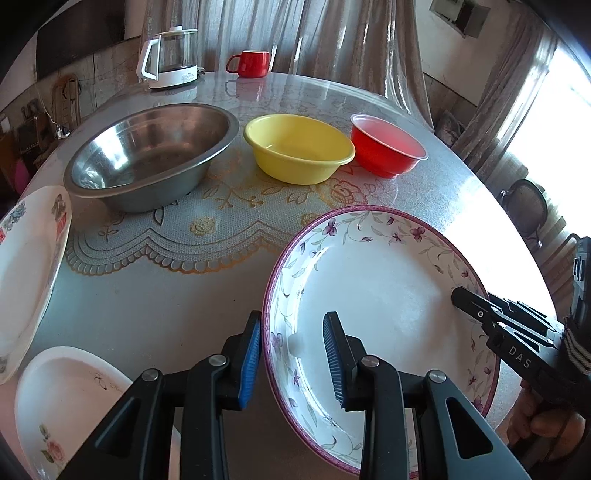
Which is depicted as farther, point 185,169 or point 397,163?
point 397,163

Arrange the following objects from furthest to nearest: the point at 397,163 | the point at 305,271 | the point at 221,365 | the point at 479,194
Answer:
the point at 479,194, the point at 397,163, the point at 305,271, the point at 221,365

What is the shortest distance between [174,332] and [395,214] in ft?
0.64

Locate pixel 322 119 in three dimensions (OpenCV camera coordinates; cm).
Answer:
(5.3, -25.1, 35.4)

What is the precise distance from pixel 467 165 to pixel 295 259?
2567 millimetres

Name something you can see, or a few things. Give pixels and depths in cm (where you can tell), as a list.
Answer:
- red mug [250, 62]
- steel bowl [151, 151]: 19.1 cm
- yellow bowl [297, 147]: 25.1 cm
- glass kettle [170, 58]
- red bowl [388, 145]

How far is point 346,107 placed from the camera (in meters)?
0.44

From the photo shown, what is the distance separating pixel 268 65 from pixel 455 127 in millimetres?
2396

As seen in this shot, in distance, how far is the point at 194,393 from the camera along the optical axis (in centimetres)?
5.9

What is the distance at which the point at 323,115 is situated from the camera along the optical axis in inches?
14.57

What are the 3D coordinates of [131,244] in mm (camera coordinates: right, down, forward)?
(-129, -11, 147)

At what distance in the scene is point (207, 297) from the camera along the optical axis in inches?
5.52

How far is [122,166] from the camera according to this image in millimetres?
174

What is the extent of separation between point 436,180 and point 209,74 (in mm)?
686

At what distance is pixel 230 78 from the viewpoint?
468mm

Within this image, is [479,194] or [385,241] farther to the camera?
[479,194]

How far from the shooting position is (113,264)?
0.14 m

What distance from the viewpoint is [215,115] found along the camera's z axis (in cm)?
19.1
